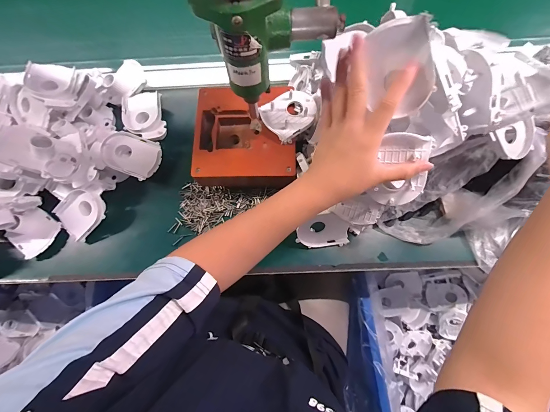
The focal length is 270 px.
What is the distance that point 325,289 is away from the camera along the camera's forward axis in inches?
23.49

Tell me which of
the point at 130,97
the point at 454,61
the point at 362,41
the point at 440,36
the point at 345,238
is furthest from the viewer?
the point at 130,97

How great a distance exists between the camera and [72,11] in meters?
1.010

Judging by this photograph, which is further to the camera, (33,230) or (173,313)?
(33,230)

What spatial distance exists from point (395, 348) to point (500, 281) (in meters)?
0.431

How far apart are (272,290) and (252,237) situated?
362 mm

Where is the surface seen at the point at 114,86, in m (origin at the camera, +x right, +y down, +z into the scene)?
(-0.281, -0.210, 0.463)

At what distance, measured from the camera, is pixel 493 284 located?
27.9 centimetres

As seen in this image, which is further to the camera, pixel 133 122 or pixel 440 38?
pixel 133 122

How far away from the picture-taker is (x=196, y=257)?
30.3 cm

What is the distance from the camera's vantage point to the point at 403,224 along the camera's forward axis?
422 mm

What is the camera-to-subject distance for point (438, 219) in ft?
1.356

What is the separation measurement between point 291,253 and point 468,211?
0.892 feet

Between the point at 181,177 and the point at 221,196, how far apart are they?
78mm

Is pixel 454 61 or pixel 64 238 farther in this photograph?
pixel 64 238

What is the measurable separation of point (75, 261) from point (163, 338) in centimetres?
28.1

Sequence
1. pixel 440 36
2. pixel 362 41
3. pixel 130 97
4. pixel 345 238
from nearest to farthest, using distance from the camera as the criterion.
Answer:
1. pixel 362 41
2. pixel 440 36
3. pixel 345 238
4. pixel 130 97

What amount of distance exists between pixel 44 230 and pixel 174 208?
0.203 metres

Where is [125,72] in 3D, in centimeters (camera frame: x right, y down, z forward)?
(-27.0, -24.1, 47.8)

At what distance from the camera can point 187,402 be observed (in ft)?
0.686

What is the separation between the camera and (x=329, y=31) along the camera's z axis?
25.5 cm

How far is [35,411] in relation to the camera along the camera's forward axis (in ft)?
0.525

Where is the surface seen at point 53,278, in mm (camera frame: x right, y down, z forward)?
(-345, 114, 413)
